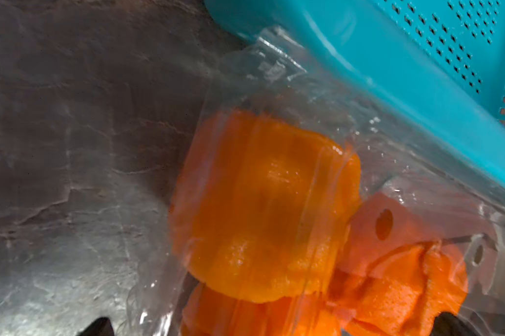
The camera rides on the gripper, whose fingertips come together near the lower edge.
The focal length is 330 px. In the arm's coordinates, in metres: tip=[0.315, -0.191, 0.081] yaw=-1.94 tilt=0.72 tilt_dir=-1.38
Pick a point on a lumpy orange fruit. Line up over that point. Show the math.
Lumpy orange fruit: at (400, 276)
Going straight down, the gripper lands at: (246, 305)
Gap right in the image ≈ 0.072 m
Gap up in the image ≈ -0.009 m (measured in the arm's xy plane; from this camera angle, the point appears above the landing spot)
Image right, in the arm's axes = (cos(yaw), sin(yaw)) = (cos(-1.94), sin(-1.94)) = (-0.361, -0.933)
Image up, in the arm's axes = (-sin(yaw), cos(yaw)) = (0.933, -0.361)
Move = gap right × image right + gap up × image up = 0.072 × (-0.361, -0.933) + (-0.009) × (0.933, -0.361) = (-0.034, -0.064) m
Target = tip + move = (0.315, -0.191) + (-0.034, -0.064) = (0.281, -0.255) m
Distance to move = √((-0.034)² + (-0.064)²) = 0.072 m
Lined up to begin with (within 0.02 m)? 0.072 ≥ 0.02, so no
